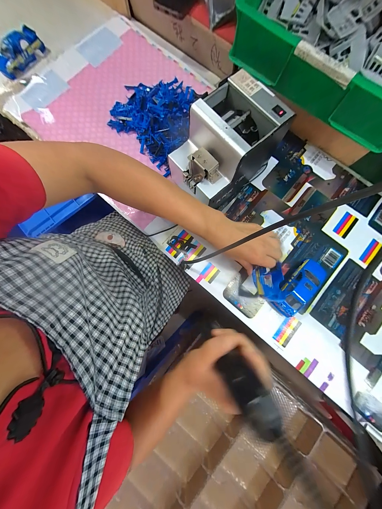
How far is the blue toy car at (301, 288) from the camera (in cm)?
36.0
